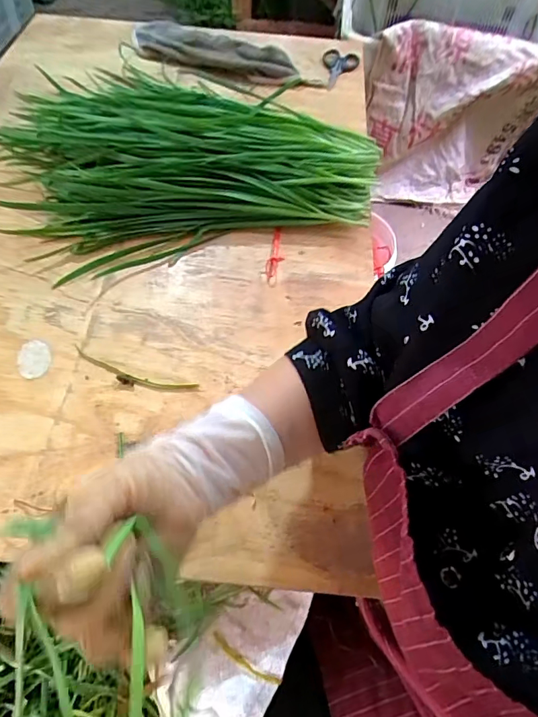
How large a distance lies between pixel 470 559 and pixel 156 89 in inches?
30.92

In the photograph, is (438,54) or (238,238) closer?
(238,238)

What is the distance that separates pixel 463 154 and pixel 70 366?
4.824 ft

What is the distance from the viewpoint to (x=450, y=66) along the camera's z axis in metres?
1.318

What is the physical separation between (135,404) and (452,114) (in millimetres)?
1383

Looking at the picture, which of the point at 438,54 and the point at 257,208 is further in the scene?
the point at 438,54

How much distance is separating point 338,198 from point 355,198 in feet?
0.076

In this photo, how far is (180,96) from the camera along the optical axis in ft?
2.371

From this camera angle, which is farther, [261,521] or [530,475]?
[261,521]

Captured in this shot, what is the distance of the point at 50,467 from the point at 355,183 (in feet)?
1.551

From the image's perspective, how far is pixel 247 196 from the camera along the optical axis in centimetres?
56.8

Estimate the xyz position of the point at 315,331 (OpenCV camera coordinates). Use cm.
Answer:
(3.6, -2.1, 35.4)

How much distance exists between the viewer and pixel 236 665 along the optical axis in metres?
0.386

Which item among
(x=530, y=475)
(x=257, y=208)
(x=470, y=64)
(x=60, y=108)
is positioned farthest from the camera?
(x=470, y=64)

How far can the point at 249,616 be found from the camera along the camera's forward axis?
0.422 m

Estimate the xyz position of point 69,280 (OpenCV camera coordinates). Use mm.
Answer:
(-230, -90, 532)

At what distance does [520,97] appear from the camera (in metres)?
1.362

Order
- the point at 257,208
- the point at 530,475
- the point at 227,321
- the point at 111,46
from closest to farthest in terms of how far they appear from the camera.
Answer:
the point at 530,475, the point at 227,321, the point at 257,208, the point at 111,46

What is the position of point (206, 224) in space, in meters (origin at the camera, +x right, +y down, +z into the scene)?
(-0.078, -0.167, 0.578)

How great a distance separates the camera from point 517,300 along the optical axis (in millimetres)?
211

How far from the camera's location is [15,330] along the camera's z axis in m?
0.489

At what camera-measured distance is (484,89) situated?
4.336ft

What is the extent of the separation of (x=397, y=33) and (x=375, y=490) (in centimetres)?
142.8
